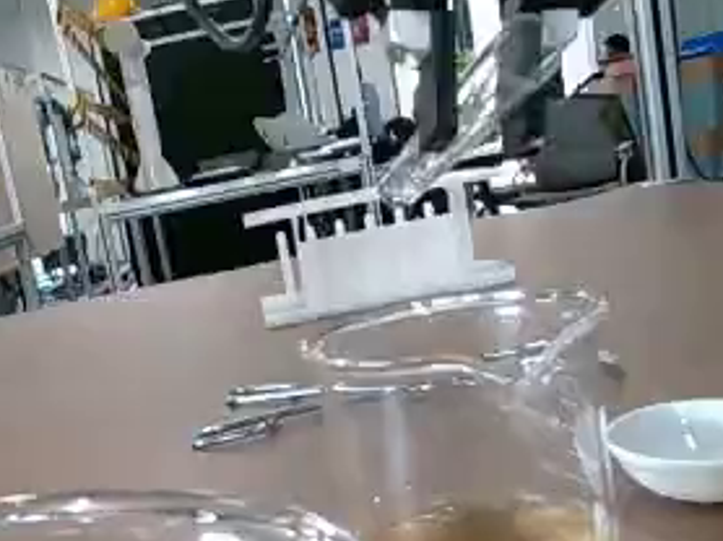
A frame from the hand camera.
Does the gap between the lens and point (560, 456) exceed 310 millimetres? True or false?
false
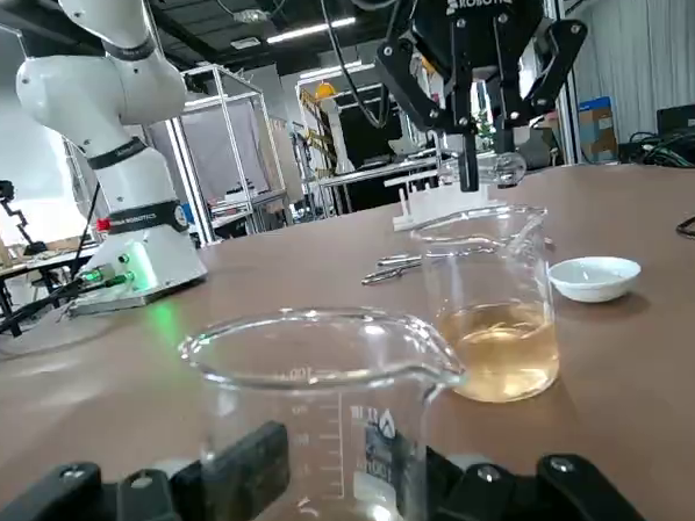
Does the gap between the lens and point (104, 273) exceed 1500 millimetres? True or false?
false
